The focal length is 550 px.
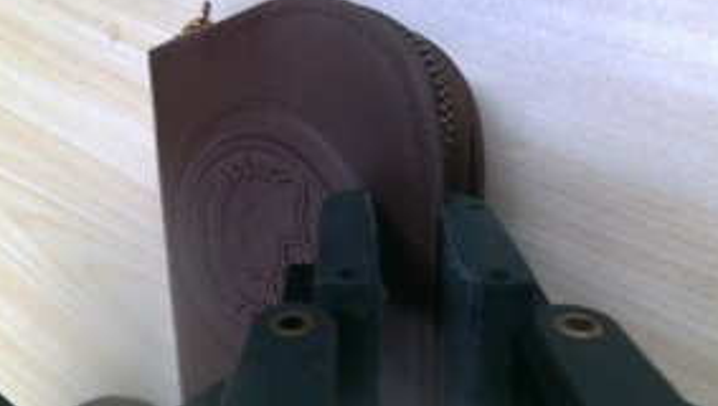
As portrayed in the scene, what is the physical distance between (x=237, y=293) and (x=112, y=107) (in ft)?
0.318

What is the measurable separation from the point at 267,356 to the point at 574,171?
0.312 feet

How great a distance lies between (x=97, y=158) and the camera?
0.189 m

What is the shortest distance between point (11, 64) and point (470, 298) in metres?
0.203

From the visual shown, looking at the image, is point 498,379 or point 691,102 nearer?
point 498,379

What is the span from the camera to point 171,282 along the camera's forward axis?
142mm

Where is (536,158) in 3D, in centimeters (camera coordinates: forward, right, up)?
(13.5, 4.3, 1.1)

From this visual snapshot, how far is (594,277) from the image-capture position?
132 millimetres

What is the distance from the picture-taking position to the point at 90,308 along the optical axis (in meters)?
0.195

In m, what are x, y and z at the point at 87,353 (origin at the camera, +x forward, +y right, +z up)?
(0.197, -0.098, -0.055)

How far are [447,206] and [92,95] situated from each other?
14.5 centimetres

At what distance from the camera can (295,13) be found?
10.7 centimetres

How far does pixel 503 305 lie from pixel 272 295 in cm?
5.9

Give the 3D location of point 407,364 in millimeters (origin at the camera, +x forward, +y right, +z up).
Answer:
(97, 8, -28)

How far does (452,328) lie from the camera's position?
84mm

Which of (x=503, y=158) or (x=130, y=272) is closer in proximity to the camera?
(x=503, y=158)

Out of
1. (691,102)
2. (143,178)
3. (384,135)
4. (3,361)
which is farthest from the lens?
(3,361)

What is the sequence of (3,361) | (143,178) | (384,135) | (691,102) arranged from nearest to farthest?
(384,135) → (691,102) → (143,178) → (3,361)

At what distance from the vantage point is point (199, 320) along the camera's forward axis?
0.445 feet

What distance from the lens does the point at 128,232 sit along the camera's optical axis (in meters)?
0.186

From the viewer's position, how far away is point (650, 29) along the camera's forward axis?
4.85 inches

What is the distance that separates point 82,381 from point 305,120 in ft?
0.501

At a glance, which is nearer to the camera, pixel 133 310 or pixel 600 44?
pixel 600 44
